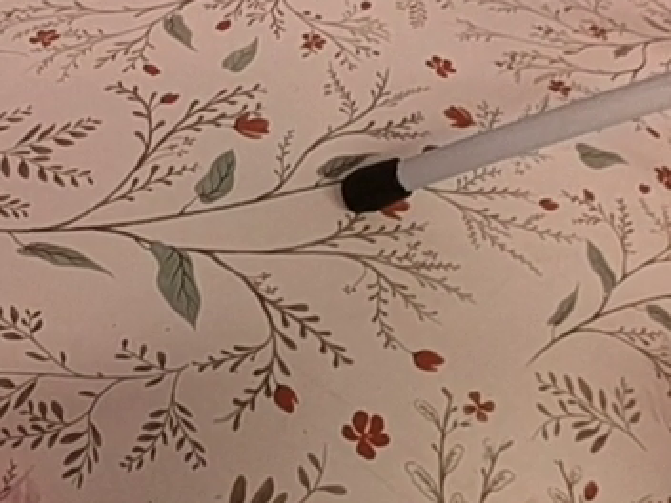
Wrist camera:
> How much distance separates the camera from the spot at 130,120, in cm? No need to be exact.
Approximately 29 cm.
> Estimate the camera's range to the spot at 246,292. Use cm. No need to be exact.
Approximately 25 cm.
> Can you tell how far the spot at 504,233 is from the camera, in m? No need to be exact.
Approximately 0.29 m.
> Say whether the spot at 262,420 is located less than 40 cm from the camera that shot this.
Yes.
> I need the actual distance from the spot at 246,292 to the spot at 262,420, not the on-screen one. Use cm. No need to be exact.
Approximately 5 cm.
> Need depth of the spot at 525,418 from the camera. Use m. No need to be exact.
Approximately 0.24 m.
